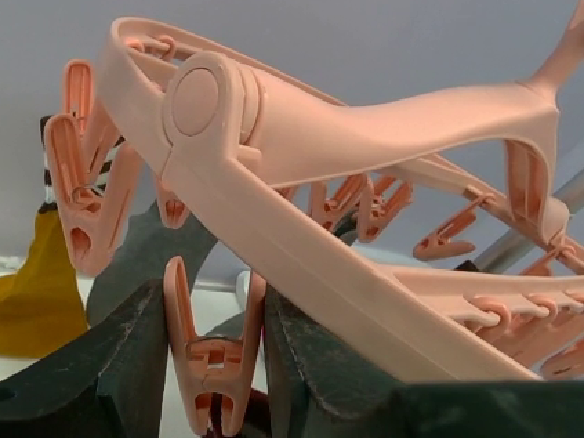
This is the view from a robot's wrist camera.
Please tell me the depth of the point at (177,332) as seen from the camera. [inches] approx. 5.4 in
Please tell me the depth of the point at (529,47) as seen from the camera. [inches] approx. 22.5 in
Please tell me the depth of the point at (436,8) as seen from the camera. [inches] approx. 19.4 in
